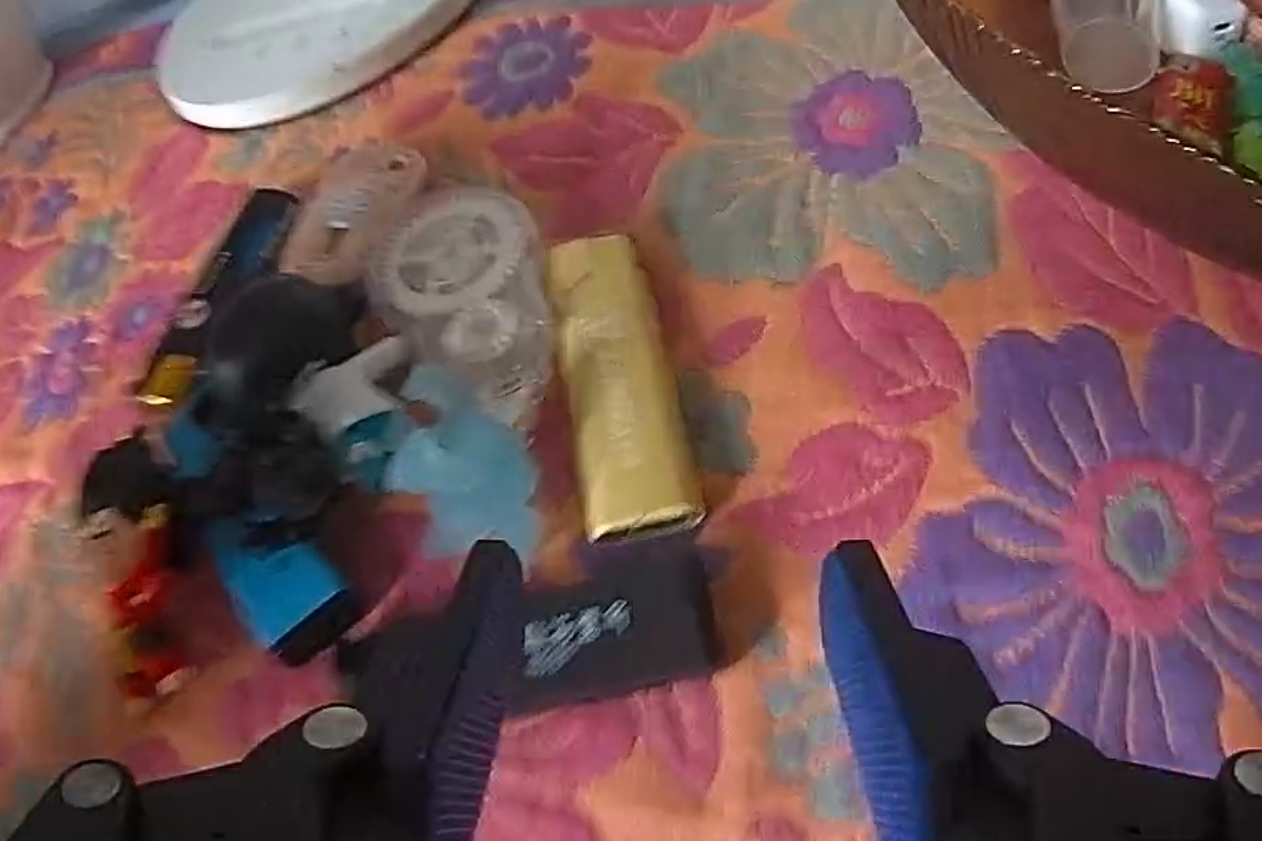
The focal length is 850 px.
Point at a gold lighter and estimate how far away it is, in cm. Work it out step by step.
Location: (635, 474)
Endpoints: (567, 394), (673, 377)
Apparent size = sqrt((673 - 567)**2 + (394 - 377)**2) = 107 px
Actual size ~ 2.4 cm
Distance = focal length * actual size / apparent size = 850 * 2.4 / 107 = 19.1 cm
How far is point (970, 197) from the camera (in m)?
0.22
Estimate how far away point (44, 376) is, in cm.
23.8
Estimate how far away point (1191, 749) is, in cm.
13.4
